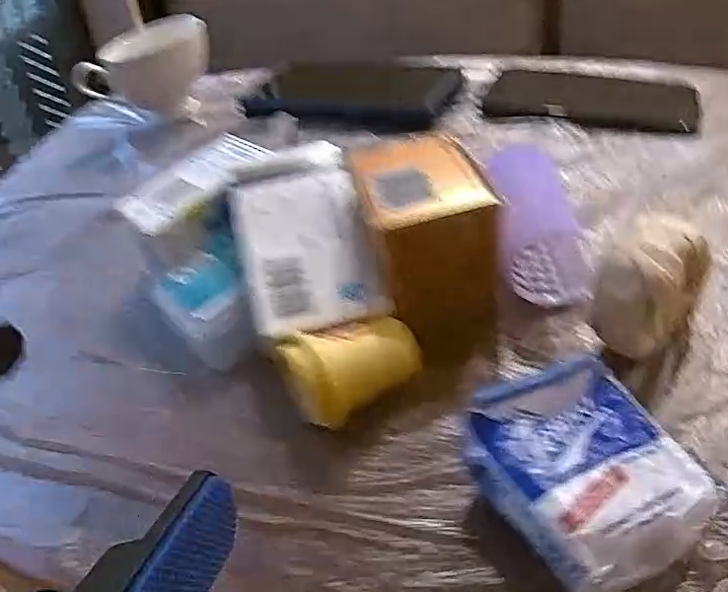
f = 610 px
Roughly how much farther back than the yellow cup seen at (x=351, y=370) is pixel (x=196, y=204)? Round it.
About 7 centimetres.

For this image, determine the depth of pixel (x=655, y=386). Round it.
About 21 centimetres.

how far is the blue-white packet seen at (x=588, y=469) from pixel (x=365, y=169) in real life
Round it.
About 15 centimetres.

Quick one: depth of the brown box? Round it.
About 22 centimetres.

